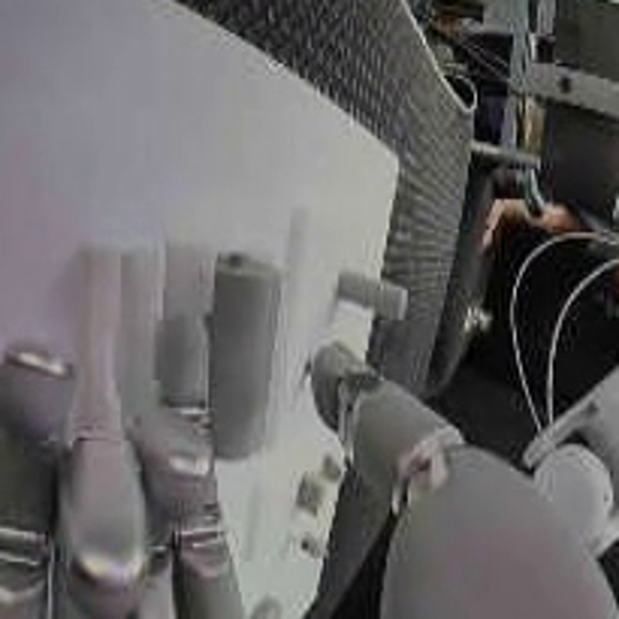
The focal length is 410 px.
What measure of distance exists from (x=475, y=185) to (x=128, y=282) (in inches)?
55.68

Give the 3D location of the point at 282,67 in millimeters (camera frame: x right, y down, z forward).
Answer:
(-10, -88, 177)

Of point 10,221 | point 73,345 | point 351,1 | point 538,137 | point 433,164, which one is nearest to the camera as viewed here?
point 10,221

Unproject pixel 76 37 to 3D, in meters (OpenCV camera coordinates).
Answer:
(-0.059, -0.063, 0.093)

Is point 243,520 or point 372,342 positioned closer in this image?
point 243,520

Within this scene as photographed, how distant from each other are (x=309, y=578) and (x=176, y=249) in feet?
1.089

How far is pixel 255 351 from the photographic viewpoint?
0.141 meters

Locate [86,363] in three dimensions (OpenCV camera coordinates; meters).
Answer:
(-0.067, 0.011, 0.111)

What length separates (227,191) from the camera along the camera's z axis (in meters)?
0.158

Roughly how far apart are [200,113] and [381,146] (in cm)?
18.9

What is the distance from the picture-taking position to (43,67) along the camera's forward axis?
8.6cm

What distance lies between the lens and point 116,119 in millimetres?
109

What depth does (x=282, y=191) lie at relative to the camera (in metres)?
0.192

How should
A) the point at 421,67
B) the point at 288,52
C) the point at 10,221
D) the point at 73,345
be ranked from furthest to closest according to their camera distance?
1. the point at 421,67
2. the point at 288,52
3. the point at 73,345
4. the point at 10,221

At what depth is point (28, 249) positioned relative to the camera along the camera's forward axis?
9.1 cm

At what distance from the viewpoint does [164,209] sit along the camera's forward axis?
0.131m

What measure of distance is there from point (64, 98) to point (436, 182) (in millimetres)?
454

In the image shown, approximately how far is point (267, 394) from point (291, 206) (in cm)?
8.3

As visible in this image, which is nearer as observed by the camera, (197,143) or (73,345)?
(73,345)

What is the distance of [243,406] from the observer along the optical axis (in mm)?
144

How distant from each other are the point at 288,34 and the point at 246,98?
0.045 meters

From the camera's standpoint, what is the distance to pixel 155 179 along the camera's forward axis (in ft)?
0.412
